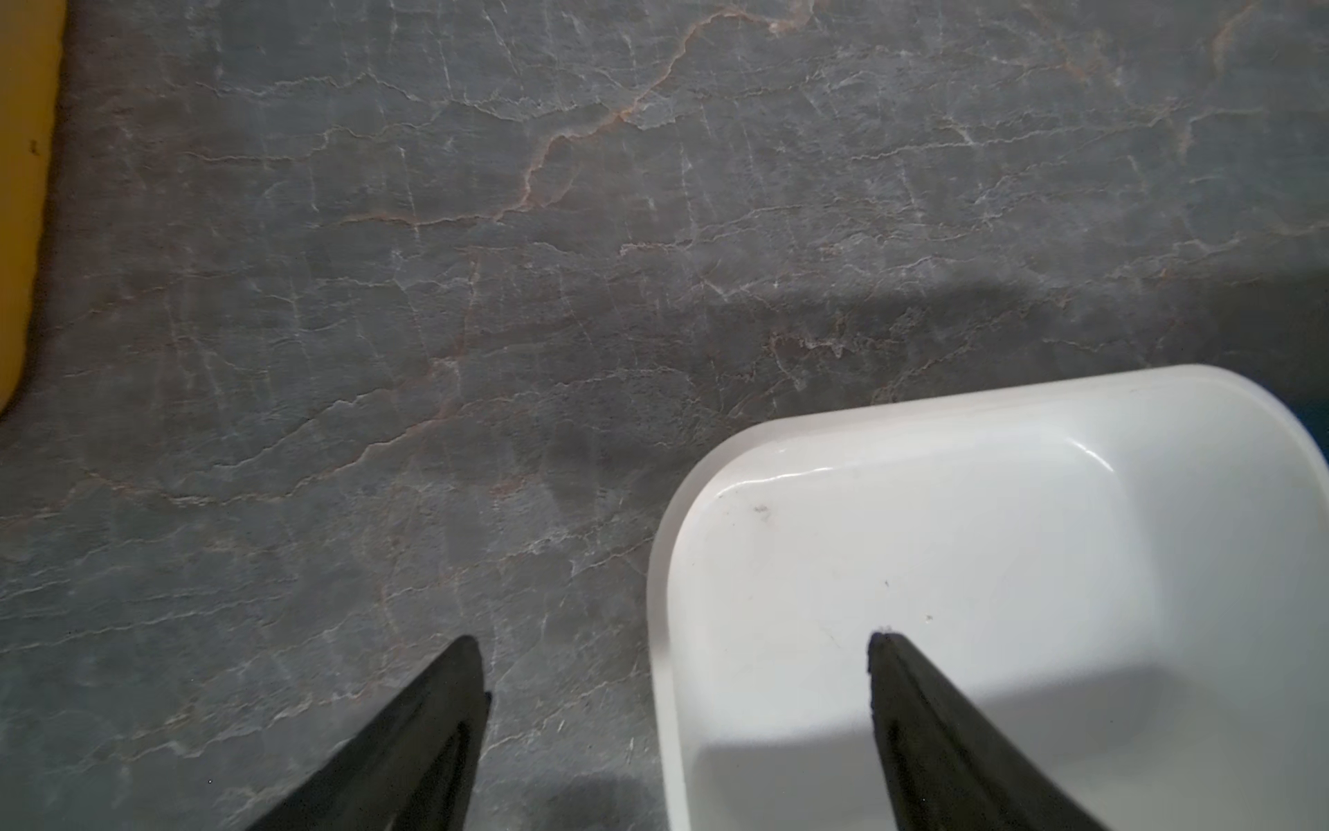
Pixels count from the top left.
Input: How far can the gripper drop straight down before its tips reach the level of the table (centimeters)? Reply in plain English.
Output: The tool tip's height over the table is 9.9 centimeters.
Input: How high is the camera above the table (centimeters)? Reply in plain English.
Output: The lens's height over the table is 20.2 centimeters.
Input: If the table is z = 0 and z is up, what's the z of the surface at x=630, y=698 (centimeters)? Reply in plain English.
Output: Relative to the table, the height of the surface at x=630, y=698 is 0.0 centimeters.
